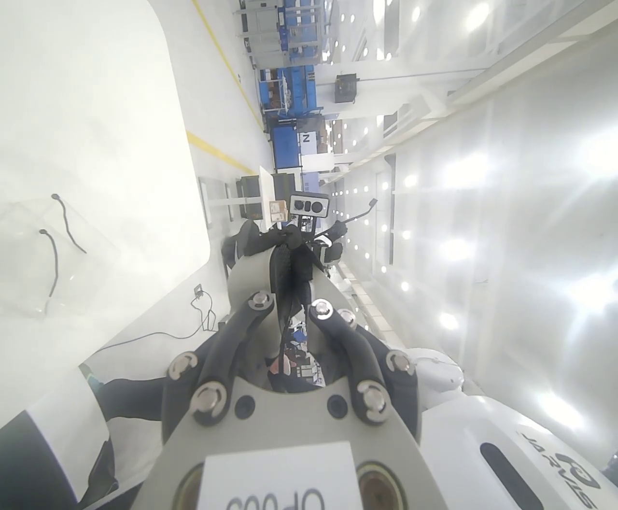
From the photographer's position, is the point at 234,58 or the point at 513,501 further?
the point at 234,58

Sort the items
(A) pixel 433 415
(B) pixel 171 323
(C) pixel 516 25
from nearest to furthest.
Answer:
1. (A) pixel 433 415
2. (B) pixel 171 323
3. (C) pixel 516 25

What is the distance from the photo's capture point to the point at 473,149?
12.116ft

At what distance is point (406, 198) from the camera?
520.8 cm

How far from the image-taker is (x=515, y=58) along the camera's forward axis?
3079mm

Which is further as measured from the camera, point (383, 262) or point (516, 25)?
point (383, 262)

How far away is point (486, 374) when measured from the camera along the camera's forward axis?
3.468 metres

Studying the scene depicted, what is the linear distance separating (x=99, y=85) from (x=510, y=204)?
4.478 m

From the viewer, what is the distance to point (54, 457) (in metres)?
0.479

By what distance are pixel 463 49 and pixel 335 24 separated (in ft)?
9.246

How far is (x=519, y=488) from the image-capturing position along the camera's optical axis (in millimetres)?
257

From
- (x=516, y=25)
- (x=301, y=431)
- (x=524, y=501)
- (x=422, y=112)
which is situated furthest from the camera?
(x=422, y=112)

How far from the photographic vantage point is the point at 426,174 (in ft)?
15.201

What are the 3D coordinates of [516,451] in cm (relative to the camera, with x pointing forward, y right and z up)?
(28.3, 28.9, -26.0)

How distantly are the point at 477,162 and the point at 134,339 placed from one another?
5.050 meters

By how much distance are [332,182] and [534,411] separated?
6.051m

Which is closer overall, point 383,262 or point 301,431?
point 301,431

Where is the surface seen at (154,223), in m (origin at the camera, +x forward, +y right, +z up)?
(0.425, -0.282, 0.059)

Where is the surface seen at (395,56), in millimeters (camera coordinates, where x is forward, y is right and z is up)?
(4930, 2254, 4513)

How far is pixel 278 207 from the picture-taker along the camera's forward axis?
2.373 m

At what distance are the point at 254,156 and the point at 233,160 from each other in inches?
50.75

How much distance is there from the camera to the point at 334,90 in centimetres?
510.3

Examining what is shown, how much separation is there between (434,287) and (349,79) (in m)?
4.944
